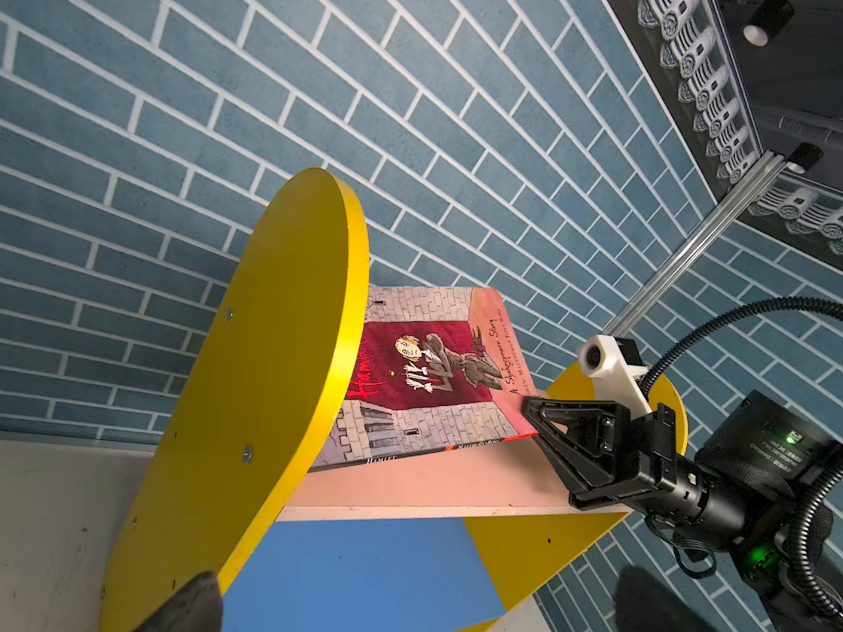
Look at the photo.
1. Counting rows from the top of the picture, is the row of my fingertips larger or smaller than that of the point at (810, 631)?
smaller
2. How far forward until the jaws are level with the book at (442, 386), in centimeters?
19.1
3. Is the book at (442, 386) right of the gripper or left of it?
right
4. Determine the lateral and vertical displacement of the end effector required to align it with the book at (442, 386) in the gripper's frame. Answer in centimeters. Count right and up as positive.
2.1, -6.4
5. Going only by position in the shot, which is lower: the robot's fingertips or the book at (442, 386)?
the robot's fingertips
